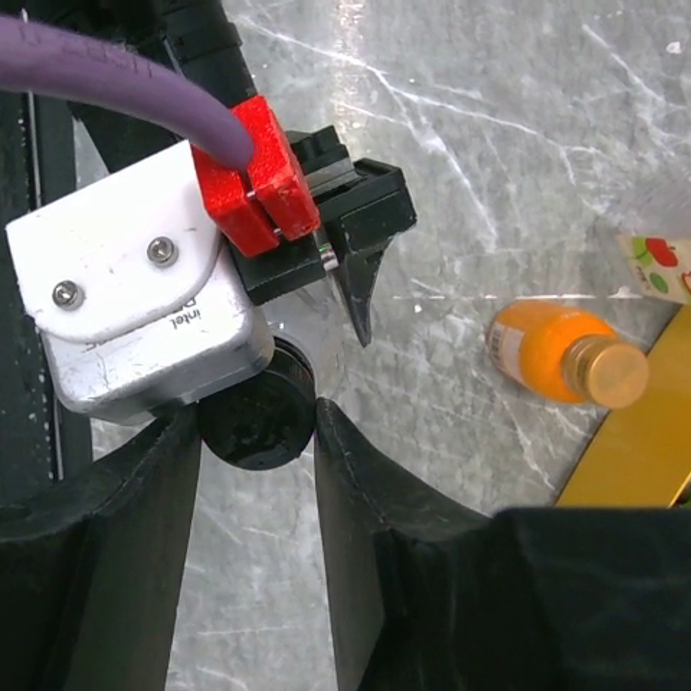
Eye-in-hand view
[INFO] the bottle at (x=560, y=351) camera distance: 350 mm
[INFO] the bottle at (x=560, y=351) aperture needed: 59 mm
[INFO] the bottle at (x=560, y=351)–the black cap at (x=256, y=423) distance: 277 mm
